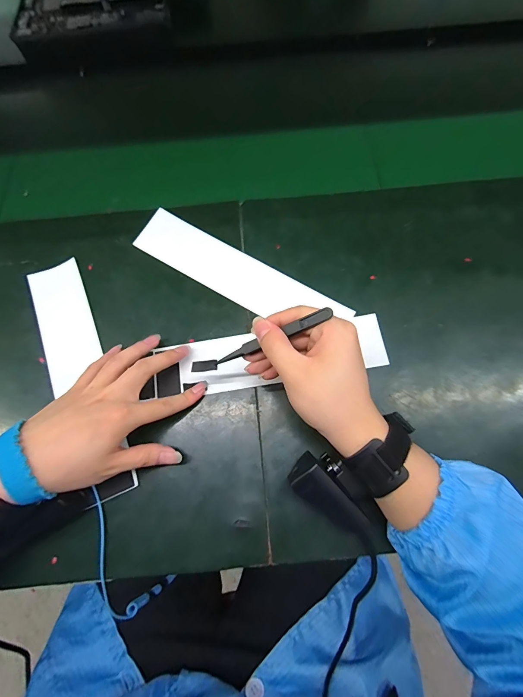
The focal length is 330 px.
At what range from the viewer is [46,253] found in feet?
1.288

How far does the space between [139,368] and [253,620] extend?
0.359 m

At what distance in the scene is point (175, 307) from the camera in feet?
1.205

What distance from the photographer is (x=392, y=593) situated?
0.472m

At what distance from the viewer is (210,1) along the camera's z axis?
548 mm

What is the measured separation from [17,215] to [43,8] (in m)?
0.439

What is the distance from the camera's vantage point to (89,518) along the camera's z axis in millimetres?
307

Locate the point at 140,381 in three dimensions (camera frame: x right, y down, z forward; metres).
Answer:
(-0.111, 0.030, 0.304)

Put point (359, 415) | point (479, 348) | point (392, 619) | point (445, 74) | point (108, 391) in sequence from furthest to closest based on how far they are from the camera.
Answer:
point (445, 74), point (392, 619), point (479, 348), point (108, 391), point (359, 415)

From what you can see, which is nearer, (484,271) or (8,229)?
(484,271)

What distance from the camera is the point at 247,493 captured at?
11.94 inches

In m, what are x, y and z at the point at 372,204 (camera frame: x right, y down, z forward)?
(0.134, -0.174, 0.382)

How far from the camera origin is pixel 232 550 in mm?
292

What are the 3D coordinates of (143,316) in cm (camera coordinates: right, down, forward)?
(-13.0, -3.6, 36.3)

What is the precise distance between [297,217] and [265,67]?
33.0 centimetres

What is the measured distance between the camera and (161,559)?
29.5 cm

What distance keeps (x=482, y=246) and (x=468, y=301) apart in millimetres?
74

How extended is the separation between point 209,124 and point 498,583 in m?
0.636

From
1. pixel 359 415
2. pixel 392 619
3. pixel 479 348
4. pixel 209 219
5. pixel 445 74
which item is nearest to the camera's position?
pixel 359 415

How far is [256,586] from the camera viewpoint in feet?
1.539

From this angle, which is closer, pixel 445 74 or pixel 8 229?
pixel 8 229

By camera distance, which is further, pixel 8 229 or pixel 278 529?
pixel 8 229
